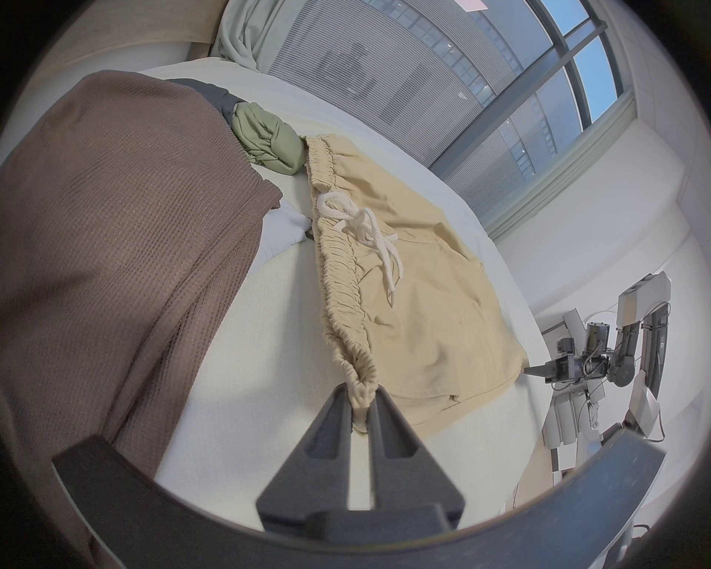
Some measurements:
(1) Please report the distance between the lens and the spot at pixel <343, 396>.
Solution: Roughly 74 millimeters.
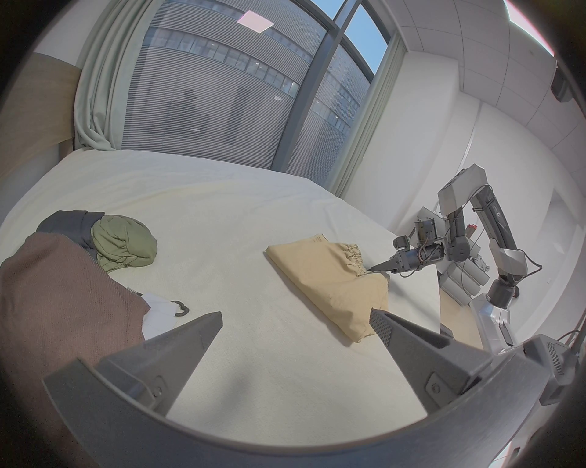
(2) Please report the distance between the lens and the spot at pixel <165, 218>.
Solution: Roughly 298 millimeters.
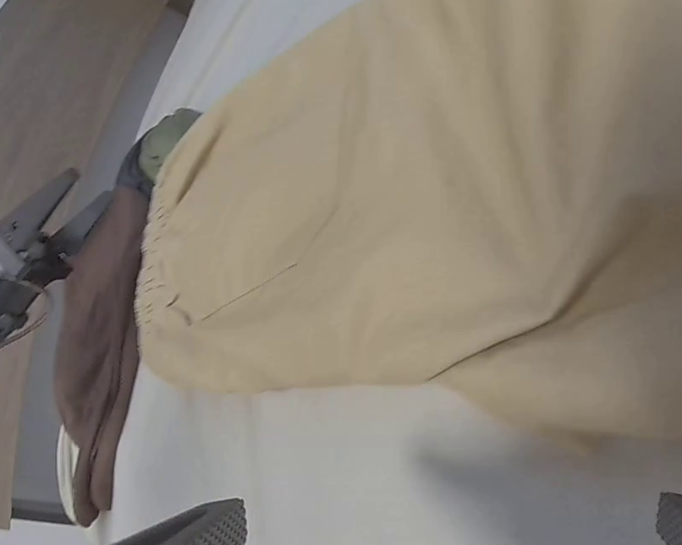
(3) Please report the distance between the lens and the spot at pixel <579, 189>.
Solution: Roughly 119 millimeters.
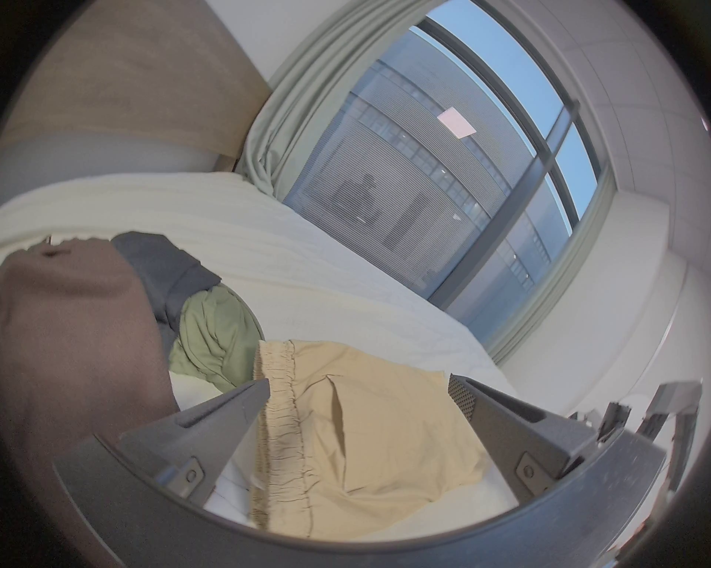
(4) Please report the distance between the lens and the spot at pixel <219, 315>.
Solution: Roughly 173 millimeters.
